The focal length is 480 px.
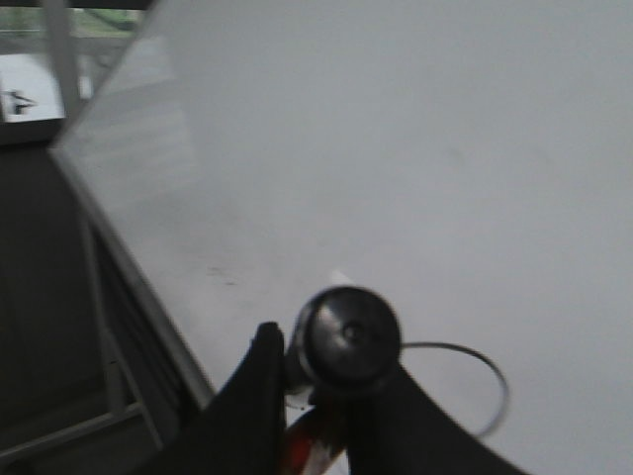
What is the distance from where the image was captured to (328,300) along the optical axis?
77 millimetres

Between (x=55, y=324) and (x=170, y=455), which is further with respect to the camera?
(x=55, y=324)

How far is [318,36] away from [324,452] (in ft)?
1.630

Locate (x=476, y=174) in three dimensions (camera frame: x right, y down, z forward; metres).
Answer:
(0.119, -0.040, 0.370)

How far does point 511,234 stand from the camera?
1.115 ft

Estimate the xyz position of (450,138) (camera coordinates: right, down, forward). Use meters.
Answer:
(0.105, -0.072, 0.393)

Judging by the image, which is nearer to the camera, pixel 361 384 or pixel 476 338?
pixel 361 384

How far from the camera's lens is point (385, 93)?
0.448 meters

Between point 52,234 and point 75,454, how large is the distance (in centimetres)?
62.5

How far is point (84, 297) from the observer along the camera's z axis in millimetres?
1078

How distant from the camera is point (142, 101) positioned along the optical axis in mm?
710

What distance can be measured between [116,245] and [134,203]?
2.37 inches

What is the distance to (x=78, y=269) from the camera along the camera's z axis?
3.407 feet

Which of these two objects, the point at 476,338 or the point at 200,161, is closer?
the point at 476,338

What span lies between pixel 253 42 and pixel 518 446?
51.0 cm

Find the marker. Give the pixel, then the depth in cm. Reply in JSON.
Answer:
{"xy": [346, 335], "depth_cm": 7.3}

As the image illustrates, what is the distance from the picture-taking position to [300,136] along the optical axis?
0.496m

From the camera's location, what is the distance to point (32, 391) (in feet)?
3.742
